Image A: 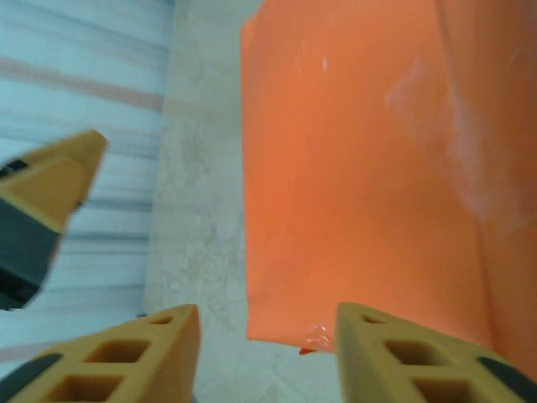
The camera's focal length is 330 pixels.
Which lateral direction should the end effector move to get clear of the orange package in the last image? left
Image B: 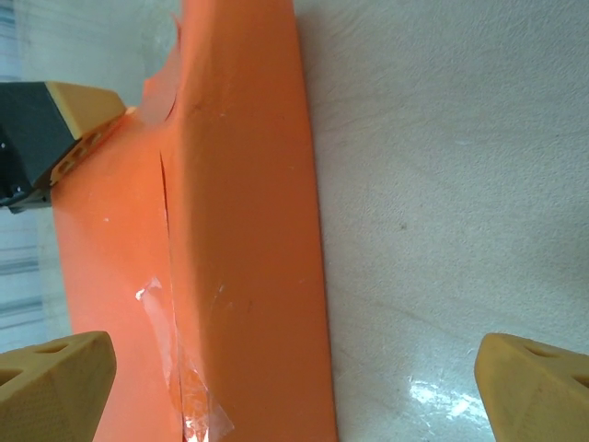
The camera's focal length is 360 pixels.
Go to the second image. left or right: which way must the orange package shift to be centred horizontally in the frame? right
